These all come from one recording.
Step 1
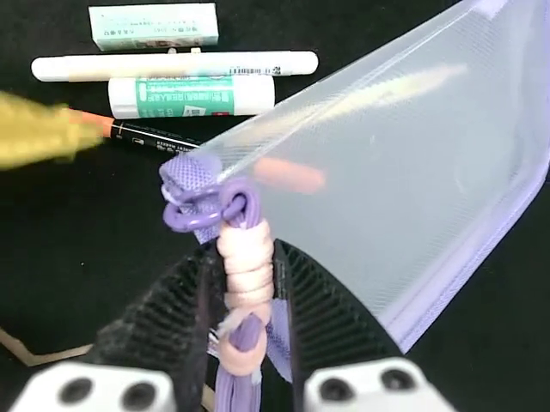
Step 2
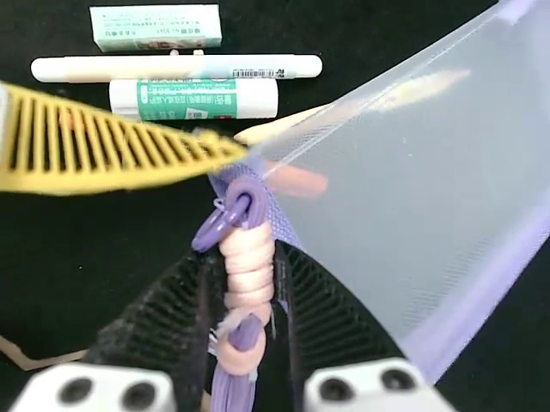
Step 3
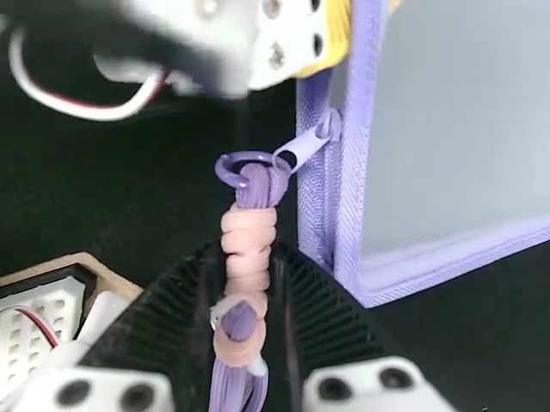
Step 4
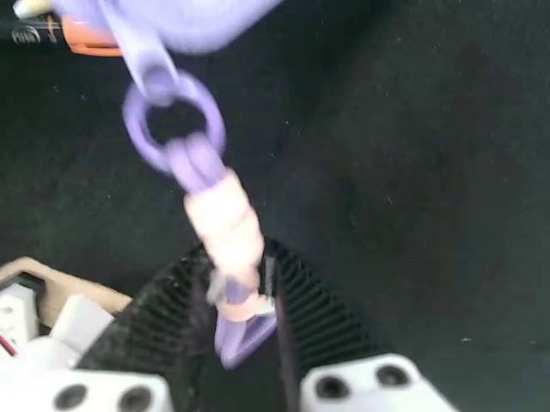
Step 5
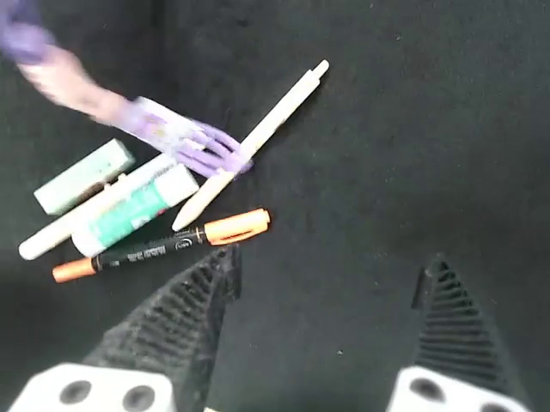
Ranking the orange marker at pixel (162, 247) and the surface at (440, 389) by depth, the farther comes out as the orange marker at pixel (162, 247).
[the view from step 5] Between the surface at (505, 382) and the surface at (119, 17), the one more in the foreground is the surface at (505, 382).
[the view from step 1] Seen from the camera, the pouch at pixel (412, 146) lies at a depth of 21 cm.
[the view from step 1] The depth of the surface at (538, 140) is 24 cm.
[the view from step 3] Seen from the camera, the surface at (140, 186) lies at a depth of 21 cm.
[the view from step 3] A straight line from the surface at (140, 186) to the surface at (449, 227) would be 19 cm long.
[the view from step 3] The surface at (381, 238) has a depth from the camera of 23 cm.
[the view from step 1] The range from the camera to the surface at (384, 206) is 21 cm.
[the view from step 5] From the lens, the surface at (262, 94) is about 26 cm away.
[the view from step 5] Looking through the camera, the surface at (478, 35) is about 25 cm away.
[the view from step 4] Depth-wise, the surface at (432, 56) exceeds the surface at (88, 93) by 4 cm.
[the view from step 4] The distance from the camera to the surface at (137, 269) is 22 cm.
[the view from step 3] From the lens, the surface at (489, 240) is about 25 cm away.
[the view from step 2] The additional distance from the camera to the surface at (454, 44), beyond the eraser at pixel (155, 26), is 3 cm.
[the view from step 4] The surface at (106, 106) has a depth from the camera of 20 cm.
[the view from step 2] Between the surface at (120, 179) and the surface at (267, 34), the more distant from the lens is the surface at (267, 34).
